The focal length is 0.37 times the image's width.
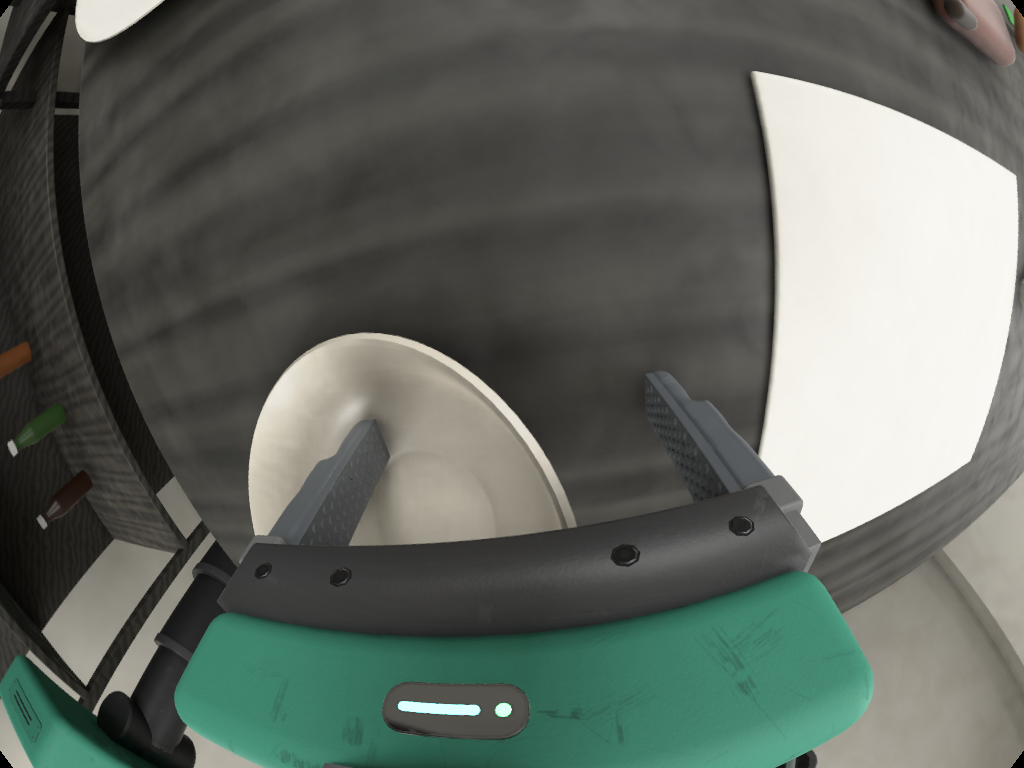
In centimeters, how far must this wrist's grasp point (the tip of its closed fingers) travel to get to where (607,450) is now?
4.8

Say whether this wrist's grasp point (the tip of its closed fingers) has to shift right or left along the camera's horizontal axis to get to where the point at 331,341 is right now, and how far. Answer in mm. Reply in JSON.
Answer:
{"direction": "left", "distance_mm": 60}

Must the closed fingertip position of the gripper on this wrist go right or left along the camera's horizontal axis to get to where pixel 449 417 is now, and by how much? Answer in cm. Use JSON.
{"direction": "left", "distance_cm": 2.3}

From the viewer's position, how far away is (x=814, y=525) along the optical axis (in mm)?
185

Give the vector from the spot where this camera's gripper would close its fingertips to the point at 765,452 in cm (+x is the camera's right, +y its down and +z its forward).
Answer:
(12.9, 2.1, 0.8)

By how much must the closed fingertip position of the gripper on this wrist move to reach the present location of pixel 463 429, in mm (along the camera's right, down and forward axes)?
(-17, 3, -11)

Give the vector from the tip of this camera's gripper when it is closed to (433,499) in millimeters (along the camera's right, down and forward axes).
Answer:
(-32, 35, 2)

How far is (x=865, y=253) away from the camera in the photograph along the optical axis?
0.117m

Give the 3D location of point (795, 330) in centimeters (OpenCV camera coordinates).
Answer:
(12.6, -2.4, 13.4)

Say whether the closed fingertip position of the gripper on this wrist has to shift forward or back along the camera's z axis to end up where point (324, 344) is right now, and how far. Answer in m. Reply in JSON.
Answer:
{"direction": "back", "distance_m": 0.033}

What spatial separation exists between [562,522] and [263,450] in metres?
0.131

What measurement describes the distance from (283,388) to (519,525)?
0.105m

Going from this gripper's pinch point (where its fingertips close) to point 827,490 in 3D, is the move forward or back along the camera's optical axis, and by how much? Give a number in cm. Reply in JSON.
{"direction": "forward", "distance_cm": 2.1}

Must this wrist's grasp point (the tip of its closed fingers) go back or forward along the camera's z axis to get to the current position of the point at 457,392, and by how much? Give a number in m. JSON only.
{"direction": "back", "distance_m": 0.020}

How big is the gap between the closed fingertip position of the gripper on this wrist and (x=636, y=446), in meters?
0.060

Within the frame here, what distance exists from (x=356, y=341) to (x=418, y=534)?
9.2 centimetres

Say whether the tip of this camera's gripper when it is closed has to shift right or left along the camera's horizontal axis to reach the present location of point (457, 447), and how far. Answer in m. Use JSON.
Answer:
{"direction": "left", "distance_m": 0.020}

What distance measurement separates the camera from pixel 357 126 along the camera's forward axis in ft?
0.365

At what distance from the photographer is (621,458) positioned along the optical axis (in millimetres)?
166

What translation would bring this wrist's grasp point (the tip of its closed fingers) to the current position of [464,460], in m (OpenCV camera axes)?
(-0.018, 0.016, -0.005)
